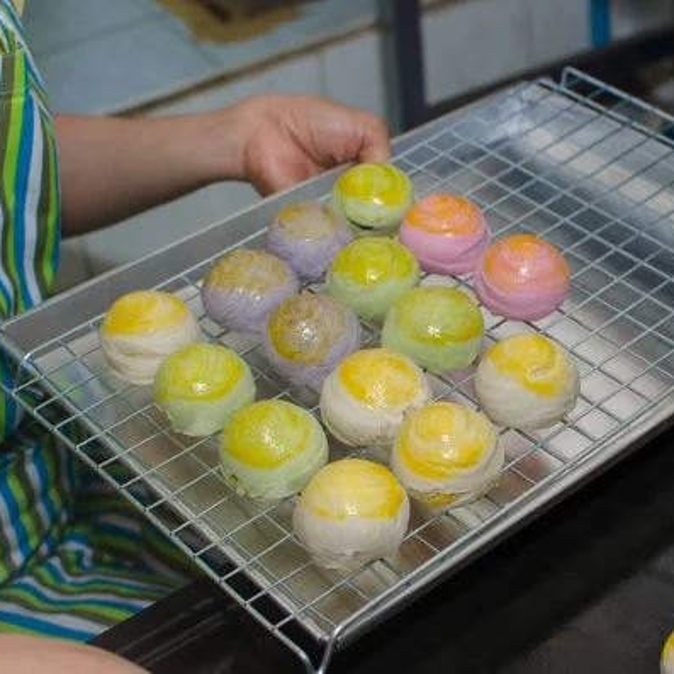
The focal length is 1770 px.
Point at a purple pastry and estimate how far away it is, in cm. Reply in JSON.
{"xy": [247, 289], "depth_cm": 93.2}
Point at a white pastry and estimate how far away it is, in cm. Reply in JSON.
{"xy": [352, 515], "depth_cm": 80.9}
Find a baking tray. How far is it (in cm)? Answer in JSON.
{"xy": [622, 328], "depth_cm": 94.5}
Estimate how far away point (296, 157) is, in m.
1.098
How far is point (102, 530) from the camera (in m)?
1.053
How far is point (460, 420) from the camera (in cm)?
84.8
